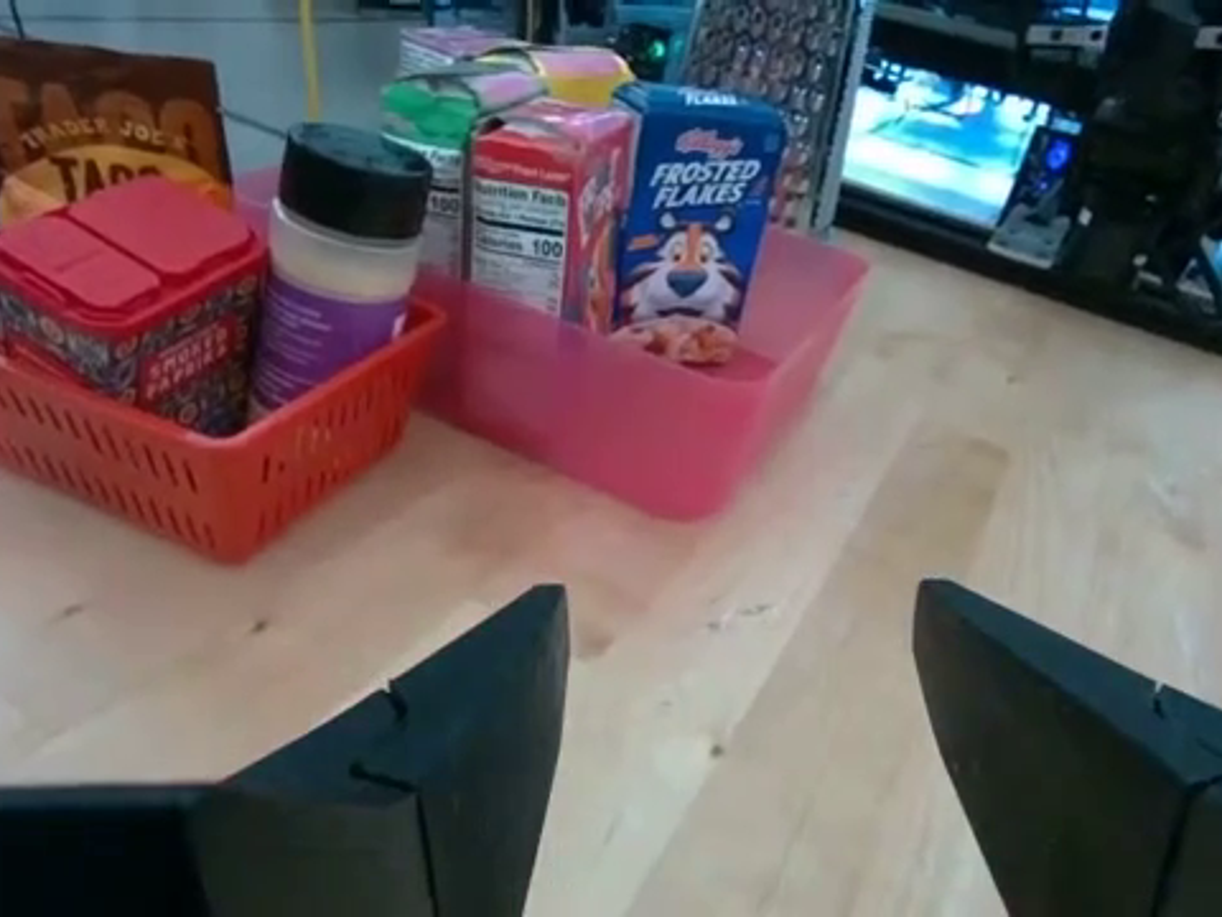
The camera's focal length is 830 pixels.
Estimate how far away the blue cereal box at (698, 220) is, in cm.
37.3
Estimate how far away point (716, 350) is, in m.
0.425
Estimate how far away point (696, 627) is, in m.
0.275
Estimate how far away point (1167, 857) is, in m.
0.061
